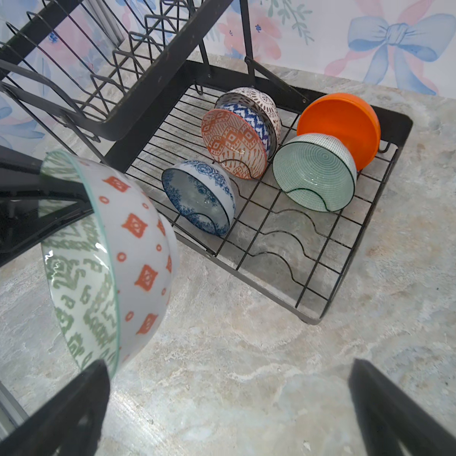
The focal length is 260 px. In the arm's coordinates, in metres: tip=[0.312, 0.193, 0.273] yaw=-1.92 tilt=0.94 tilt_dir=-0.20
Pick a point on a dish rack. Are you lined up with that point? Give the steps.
Dish rack: at (398, 130)
Going straight down, the gripper lands at: (268, 364)
Offset right in the picture ~ 0.196 m
Offset up in the picture ~ 0.264 m
Picture right, in the arm's axes = (cos(yaw), sin(yaw)) = (cos(-1.92), sin(-1.92)) = (-0.342, -0.940)
Picture up, in the arm's axes = (-sin(yaw), cos(yaw)) = (0.940, -0.342)
Move = offset right * picture right + offset up * picture up = 0.196 * (-0.342, -0.940) + 0.264 * (0.940, -0.342) = (0.181, -0.275) m
Goal = tip + move = (0.312, 0.193) + (0.181, -0.275) = (0.493, -0.082) m
Length of the move = sqrt(0.181**2 + (-0.275)**2) = 0.329 m
Lined up (within 0.02 m)? 0.329 >= 0.02, so no
